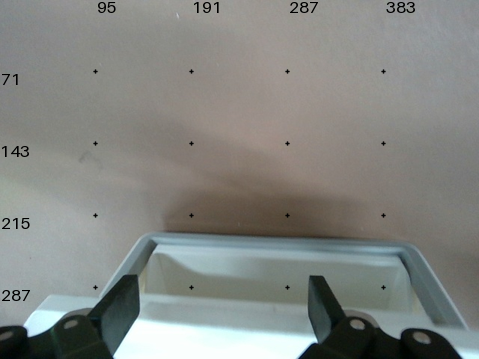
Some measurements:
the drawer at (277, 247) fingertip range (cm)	14
